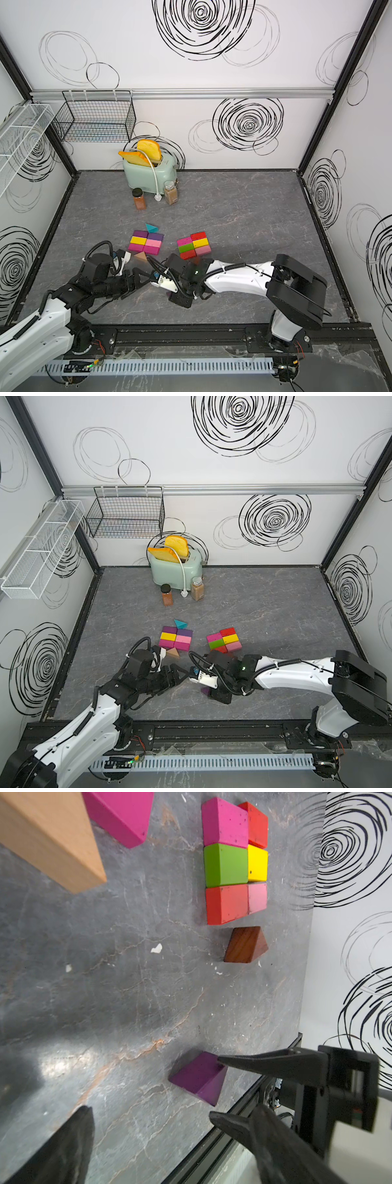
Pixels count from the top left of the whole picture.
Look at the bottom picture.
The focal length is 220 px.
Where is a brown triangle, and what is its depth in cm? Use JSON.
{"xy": [246, 945], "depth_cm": 22.7}
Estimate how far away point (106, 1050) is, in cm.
13.2
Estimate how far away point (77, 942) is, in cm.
11.0
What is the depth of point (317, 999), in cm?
66.9
